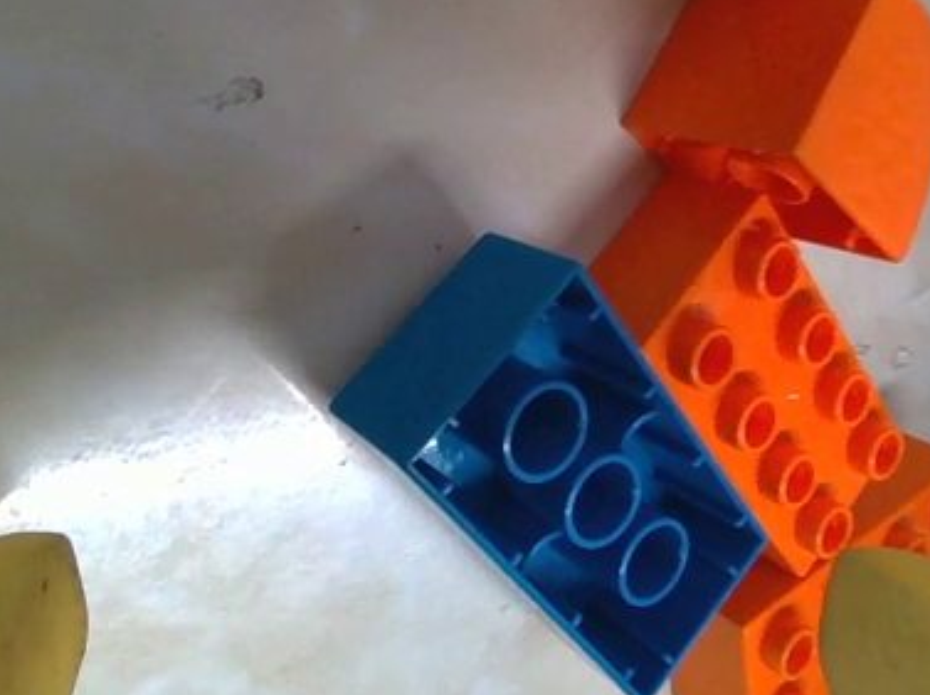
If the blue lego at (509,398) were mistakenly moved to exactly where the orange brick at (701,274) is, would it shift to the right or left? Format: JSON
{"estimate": "right"}

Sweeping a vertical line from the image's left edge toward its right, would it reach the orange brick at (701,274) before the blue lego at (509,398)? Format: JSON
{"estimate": "no"}

